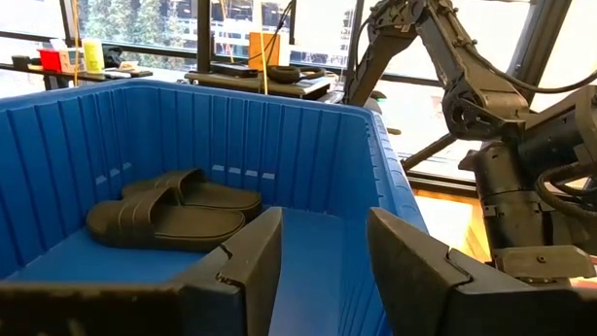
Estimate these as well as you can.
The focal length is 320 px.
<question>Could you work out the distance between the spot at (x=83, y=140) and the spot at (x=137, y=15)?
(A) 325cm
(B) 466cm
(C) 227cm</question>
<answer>(A) 325cm</answer>
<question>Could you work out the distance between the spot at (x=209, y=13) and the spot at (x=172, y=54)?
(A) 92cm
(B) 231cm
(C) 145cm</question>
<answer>(B) 231cm</answer>
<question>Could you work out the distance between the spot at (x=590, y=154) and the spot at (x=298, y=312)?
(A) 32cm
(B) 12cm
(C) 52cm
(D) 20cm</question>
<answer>(A) 32cm</answer>
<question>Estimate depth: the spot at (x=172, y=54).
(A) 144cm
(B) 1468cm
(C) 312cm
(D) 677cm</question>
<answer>(C) 312cm</answer>
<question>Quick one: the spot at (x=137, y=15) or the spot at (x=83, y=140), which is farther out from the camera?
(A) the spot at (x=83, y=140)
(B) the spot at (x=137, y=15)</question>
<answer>(B) the spot at (x=137, y=15)</answer>
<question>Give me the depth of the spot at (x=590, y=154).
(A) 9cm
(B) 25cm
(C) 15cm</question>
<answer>(B) 25cm</answer>
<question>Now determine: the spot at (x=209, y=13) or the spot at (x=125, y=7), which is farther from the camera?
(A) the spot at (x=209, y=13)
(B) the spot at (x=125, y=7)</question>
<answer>(B) the spot at (x=125, y=7)</answer>
